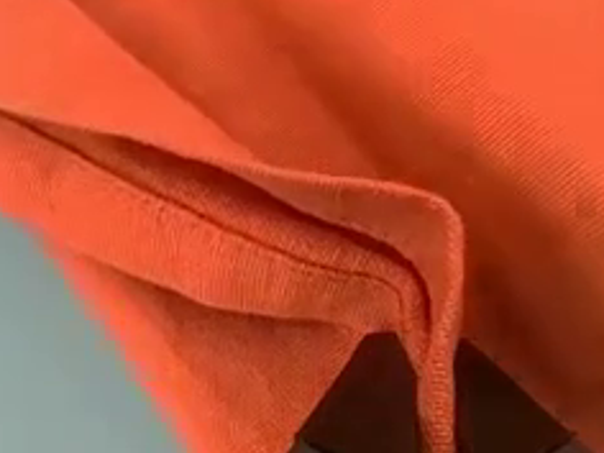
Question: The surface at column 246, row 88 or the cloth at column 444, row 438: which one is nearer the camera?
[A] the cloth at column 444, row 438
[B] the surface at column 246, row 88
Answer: [A] the cloth at column 444, row 438

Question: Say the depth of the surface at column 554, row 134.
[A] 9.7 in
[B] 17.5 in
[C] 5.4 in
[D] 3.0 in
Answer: [C] 5.4 in

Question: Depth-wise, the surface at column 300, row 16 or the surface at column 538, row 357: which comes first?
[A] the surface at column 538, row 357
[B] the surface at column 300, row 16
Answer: [A] the surface at column 538, row 357

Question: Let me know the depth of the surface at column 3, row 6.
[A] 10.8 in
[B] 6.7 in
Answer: [B] 6.7 in

